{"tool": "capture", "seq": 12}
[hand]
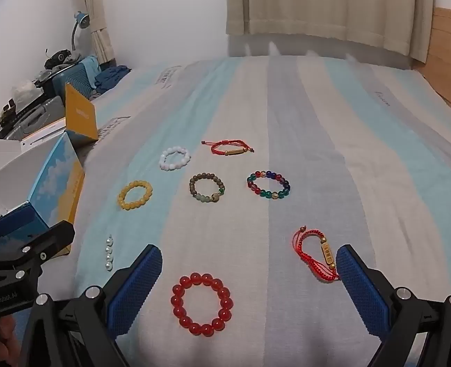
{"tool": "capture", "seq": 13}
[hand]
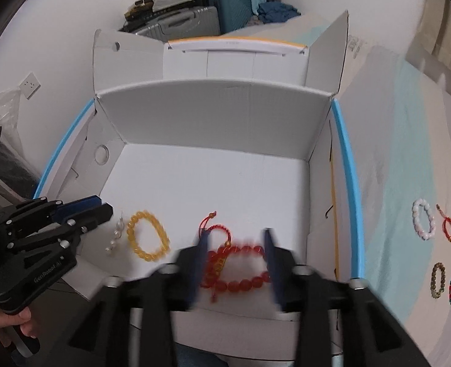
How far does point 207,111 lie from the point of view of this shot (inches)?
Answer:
Approximately 9.0 inches.
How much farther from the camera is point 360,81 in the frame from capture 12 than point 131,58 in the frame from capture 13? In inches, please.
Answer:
19.2 inches.
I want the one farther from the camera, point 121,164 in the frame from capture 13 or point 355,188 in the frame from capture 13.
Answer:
Point 121,164 in the frame from capture 13.
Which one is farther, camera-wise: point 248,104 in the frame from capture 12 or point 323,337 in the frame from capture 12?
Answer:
Point 248,104 in the frame from capture 12.
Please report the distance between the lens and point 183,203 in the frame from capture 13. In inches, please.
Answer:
Approximately 9.8 inches.
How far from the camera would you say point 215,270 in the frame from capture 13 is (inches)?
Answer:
Approximately 7.7 inches.
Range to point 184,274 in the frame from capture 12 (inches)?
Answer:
Approximately 9.6 inches.
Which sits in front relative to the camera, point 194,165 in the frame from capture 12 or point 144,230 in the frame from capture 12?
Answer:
Point 144,230 in the frame from capture 12.
